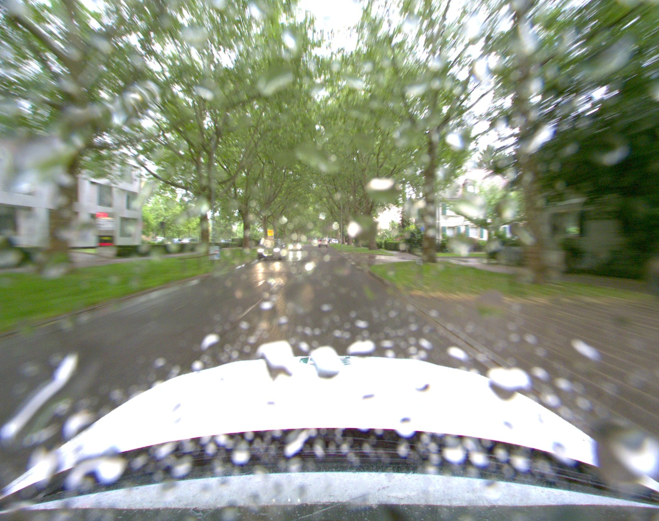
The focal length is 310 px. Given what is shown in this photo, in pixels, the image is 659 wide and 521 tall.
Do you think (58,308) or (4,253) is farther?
(4,253)

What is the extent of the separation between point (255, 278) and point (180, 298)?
4068mm

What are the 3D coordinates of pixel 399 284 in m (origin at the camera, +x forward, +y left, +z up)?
(9.47, -2.09, -0.69)

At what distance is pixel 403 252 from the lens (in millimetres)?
36378

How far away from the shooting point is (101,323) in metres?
5.85

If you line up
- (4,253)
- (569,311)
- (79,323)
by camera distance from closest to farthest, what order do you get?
(569,311) < (79,323) < (4,253)

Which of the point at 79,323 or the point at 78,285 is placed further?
the point at 78,285

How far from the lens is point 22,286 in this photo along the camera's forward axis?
26.5 feet

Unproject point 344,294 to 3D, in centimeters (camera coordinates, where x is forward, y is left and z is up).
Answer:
(868, -41, -89)

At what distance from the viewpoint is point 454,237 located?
3731 centimetres

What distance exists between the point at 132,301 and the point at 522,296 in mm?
9525

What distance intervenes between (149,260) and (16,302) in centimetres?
1252

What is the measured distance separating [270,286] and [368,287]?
10.2 ft

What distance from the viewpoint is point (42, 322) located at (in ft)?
19.5

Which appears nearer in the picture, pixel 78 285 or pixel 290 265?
pixel 78 285

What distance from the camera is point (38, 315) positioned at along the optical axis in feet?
20.2

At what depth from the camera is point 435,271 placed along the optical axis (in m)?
12.8

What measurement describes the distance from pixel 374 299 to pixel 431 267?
23.2ft

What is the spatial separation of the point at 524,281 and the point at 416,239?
1125 inches

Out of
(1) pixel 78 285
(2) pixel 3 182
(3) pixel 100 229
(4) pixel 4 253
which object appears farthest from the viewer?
(2) pixel 3 182

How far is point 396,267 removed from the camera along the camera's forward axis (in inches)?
573

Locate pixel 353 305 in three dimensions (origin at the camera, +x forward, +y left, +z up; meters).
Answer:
(7.40, -0.54, -1.00)

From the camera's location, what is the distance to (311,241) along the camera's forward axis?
2895 inches
